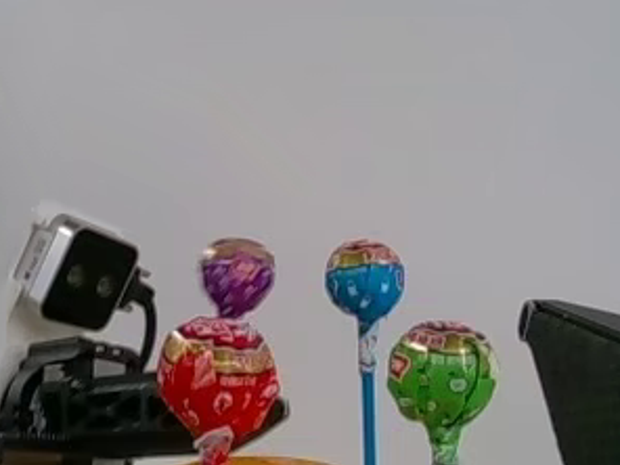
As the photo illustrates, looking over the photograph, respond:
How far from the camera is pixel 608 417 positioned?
0.286ft

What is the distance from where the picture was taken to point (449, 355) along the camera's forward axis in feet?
0.650

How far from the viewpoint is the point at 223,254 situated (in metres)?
0.196

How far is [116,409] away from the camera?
0.905ft

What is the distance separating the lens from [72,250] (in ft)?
0.969

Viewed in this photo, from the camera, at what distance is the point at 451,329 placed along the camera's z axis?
0.673 ft
